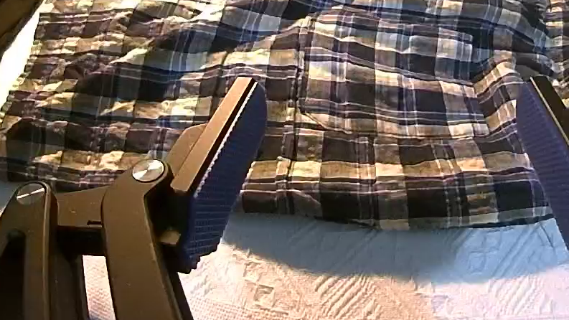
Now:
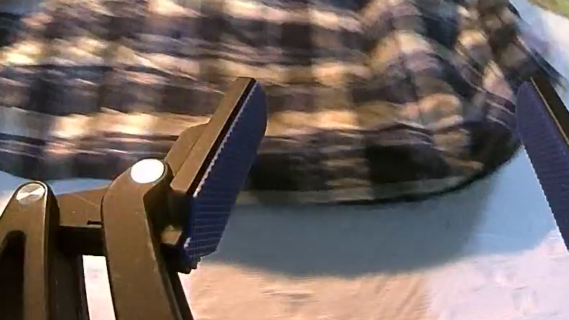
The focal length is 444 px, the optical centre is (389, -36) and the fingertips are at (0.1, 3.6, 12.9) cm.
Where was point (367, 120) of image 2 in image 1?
[495, 164]
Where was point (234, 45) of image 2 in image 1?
[382, 107]
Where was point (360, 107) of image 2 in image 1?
[488, 156]
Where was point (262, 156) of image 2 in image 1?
[416, 192]
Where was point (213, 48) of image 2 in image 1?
[364, 109]
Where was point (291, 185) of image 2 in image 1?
[440, 213]
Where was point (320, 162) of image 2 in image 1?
[463, 196]
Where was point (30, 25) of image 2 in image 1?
[187, 82]
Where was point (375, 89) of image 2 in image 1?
[495, 142]
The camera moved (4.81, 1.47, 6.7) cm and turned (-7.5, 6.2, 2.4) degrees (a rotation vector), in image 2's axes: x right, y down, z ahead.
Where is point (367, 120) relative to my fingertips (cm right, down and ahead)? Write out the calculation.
In image 1: (495, 164)
Lens distortion: too large to triangulate
Depth ≈ 18.5 cm
Right of the camera ≈ -0.9 cm
Down from the camera ≈ 6.8 cm
Offset = (right, down, depth) - fingertips = (-0.9, 6.8, 18.5) - (0.1, 3.6, 12.9) = (-1.0, 3.2, 5.6) cm
Would closing now pinch that exact spot? no
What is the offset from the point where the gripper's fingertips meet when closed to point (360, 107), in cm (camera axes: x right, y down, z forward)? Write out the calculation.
In image 1: (488, 156)
Lens distortion: too large to triangulate
Depth ≈ 19.2 cm
Right of the camera ≈ -1.3 cm
Down from the camera ≈ 6.5 cm
Offset = (right, down, depth) - fingertips = (-1.3, 6.5, 19.2) - (0.1, 3.6, 12.9) = (-1.4, 2.9, 6.3) cm
Would closing now pinch that exact spot? no
